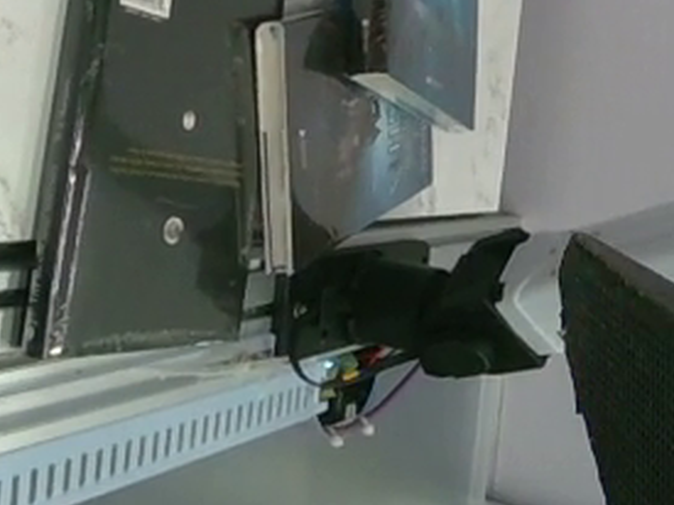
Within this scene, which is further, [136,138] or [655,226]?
[655,226]

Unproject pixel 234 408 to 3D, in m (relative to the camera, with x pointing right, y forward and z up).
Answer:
(-0.065, 0.614, -0.096)

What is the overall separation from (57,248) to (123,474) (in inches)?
6.10

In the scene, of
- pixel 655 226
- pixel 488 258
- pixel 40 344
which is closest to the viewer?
pixel 40 344

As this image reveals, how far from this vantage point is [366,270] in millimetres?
673

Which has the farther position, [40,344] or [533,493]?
[533,493]

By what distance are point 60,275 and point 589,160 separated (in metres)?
0.608

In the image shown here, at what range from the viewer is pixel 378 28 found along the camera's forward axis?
58.0 centimetres

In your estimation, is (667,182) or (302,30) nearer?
(302,30)

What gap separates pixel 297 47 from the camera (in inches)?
21.71

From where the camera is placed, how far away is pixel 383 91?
611 mm

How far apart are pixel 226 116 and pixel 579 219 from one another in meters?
0.499

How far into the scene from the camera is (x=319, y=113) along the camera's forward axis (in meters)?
0.582

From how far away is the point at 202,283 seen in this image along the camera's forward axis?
53.7 cm

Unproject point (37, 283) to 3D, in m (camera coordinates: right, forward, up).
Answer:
(-0.140, 0.446, -0.014)

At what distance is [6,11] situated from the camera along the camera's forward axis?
416 mm

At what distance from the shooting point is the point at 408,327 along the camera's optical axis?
2.146ft

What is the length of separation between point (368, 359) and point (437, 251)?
13.7cm

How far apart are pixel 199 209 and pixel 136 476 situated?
154 mm

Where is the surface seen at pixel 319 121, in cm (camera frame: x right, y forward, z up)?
(-1.1, 58.3, 8.0)

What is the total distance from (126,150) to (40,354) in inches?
4.14

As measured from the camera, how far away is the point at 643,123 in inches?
35.11

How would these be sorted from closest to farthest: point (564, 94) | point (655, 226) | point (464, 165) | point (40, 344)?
1. point (40, 344)
2. point (655, 226)
3. point (464, 165)
4. point (564, 94)
